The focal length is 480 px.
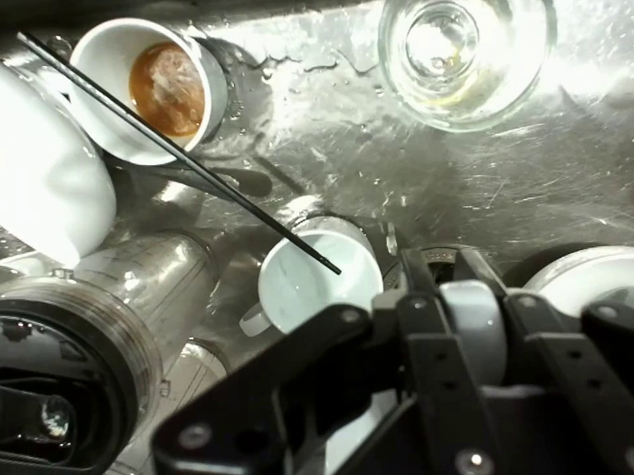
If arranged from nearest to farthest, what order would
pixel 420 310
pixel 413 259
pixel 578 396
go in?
pixel 578 396 → pixel 420 310 → pixel 413 259

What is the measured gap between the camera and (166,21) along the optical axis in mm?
360

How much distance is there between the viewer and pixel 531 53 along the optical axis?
1.107 ft

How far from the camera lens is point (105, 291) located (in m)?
0.250

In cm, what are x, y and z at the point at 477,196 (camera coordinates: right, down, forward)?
(12.8, -3.2, 37.7)

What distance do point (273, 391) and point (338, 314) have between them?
0.032m

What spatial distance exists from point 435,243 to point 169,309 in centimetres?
21.2

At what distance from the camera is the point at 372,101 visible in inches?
14.28

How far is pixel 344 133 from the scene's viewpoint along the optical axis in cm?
37.3

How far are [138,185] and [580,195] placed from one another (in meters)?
0.353

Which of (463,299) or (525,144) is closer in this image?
(463,299)

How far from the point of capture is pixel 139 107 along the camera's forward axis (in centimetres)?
37.0

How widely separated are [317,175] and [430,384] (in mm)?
310

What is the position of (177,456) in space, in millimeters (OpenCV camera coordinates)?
(-22, 35, 80)

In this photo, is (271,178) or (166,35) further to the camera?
(271,178)

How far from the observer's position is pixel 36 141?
0.286 m

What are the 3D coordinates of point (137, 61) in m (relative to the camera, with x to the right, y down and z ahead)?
(-0.126, -0.125, 0.356)

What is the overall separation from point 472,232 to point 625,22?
183mm

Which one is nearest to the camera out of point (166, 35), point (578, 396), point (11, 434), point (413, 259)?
point (578, 396)

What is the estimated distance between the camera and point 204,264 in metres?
0.387

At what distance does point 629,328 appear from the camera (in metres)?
0.109

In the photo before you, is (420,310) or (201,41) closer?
(420,310)

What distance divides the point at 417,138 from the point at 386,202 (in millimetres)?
55
